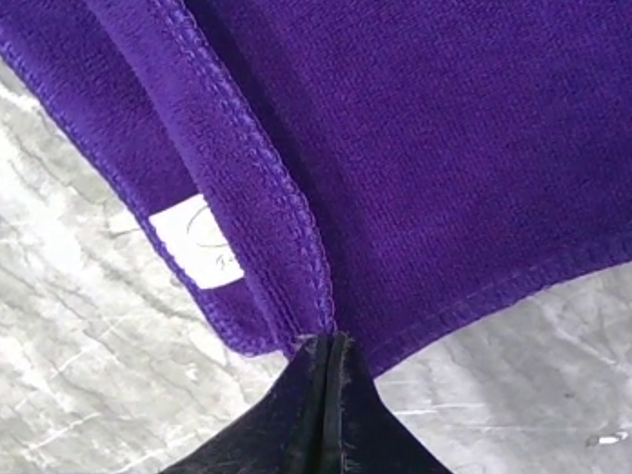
The range from the camera to the small white tag is 7 inches.
The estimated length of the small white tag is 1 inch.
From the viewpoint of this photo, the purple towel is 6 inches away.
